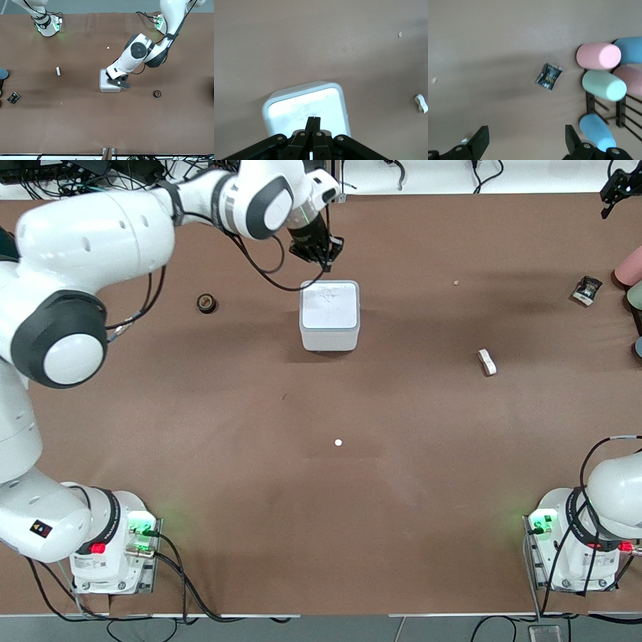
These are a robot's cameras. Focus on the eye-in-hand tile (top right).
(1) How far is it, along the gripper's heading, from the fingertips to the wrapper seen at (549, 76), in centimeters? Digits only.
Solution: 23.9
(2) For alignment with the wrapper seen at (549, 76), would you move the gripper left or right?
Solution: right
